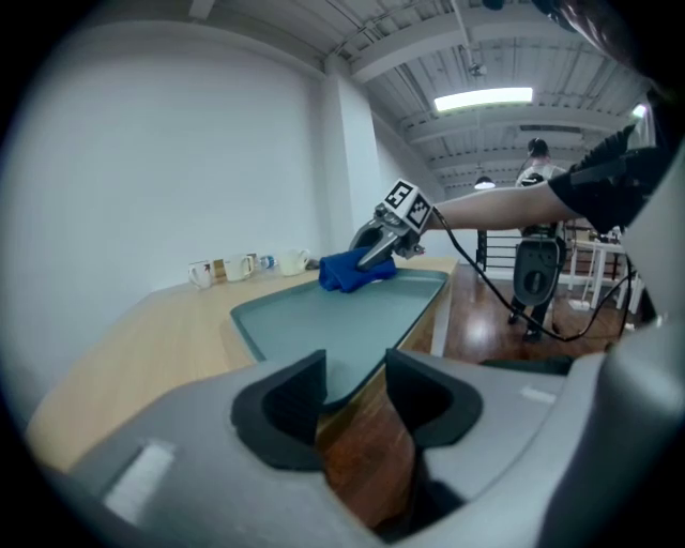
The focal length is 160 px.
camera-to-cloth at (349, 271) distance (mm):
306
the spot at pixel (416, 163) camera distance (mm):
2856
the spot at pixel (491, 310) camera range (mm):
1393
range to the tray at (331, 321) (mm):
196
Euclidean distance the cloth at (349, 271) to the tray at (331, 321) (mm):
130
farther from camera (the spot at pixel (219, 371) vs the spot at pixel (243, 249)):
spot at pixel (243, 249)
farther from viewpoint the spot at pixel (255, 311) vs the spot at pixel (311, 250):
spot at pixel (311, 250)
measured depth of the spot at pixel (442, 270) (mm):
385
